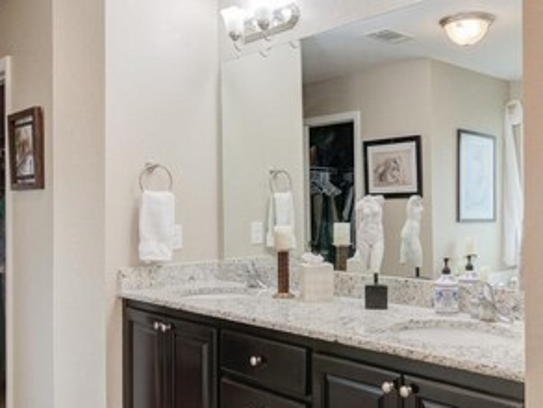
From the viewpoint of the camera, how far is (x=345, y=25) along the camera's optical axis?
257cm

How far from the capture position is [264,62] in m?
3.02

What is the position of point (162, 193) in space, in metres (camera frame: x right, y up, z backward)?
(-0.51, 0.05, -3.02)

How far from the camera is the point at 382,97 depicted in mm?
2453

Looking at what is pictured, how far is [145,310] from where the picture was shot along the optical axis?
2.78 meters

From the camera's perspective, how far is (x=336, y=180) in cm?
261

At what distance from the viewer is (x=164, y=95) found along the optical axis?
10.2ft

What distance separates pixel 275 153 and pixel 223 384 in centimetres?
117

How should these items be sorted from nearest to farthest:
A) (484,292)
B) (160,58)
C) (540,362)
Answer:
(540,362)
(484,292)
(160,58)

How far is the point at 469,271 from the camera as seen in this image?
2.08 meters

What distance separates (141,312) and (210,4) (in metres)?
1.66

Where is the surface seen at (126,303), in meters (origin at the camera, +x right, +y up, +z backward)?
(-0.66, -0.47, -2.92)

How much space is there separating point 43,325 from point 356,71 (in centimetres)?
193

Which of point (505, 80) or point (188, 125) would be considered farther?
point (188, 125)

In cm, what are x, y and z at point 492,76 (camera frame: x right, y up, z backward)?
(80, 46, -205)

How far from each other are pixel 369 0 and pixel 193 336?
155 cm

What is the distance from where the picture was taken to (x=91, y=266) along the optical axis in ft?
9.62

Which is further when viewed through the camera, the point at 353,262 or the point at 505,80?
the point at 353,262

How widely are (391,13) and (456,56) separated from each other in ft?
1.16

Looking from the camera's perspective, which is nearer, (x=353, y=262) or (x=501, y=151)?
(x=501, y=151)

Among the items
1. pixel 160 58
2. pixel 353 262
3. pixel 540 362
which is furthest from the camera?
pixel 160 58

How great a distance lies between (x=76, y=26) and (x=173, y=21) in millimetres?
465

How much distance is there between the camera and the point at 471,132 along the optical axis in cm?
211
